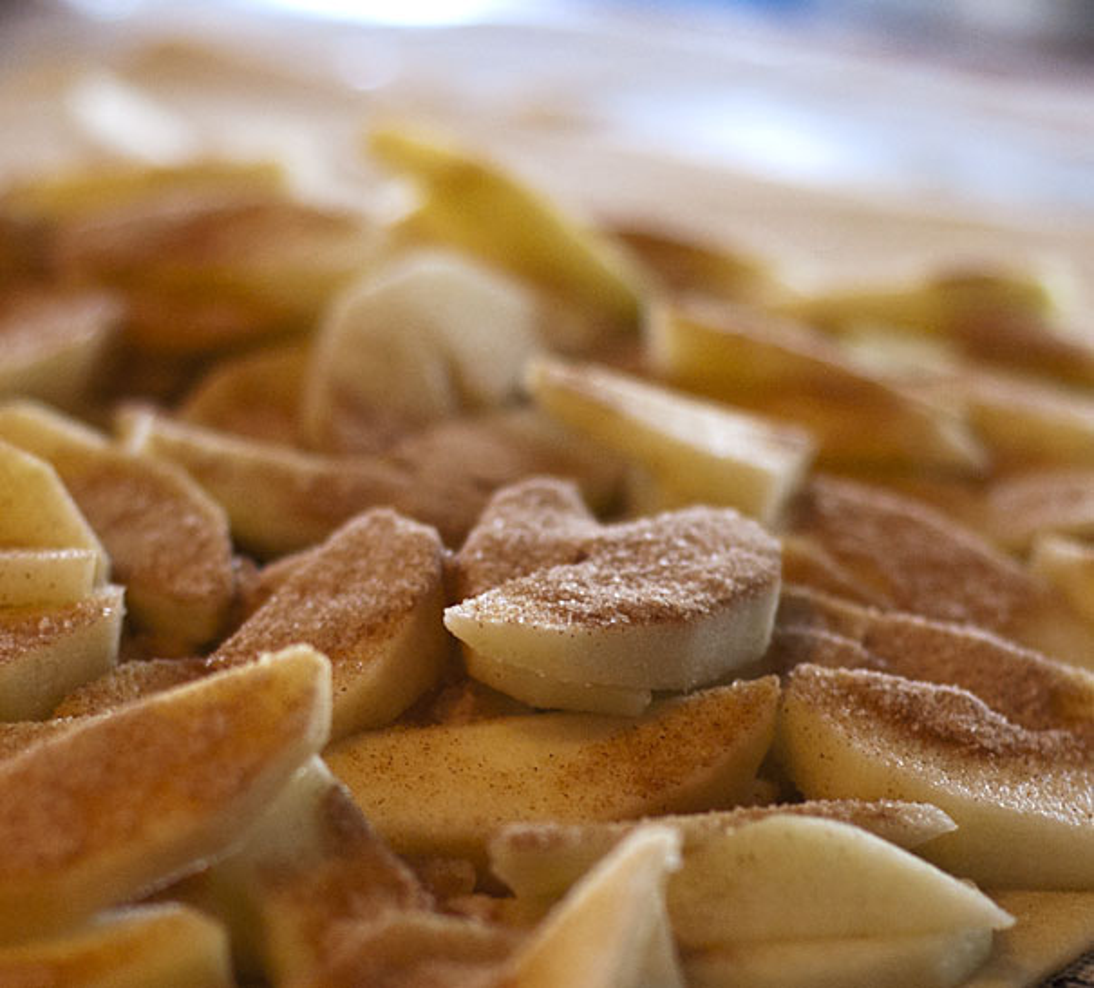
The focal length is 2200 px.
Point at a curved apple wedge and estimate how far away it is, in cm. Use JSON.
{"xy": [557, 768], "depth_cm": 29.4}
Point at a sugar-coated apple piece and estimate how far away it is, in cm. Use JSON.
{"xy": [586, 844], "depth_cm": 26.9}
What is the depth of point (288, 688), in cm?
26.9
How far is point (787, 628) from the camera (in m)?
0.325
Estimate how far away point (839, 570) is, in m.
0.353
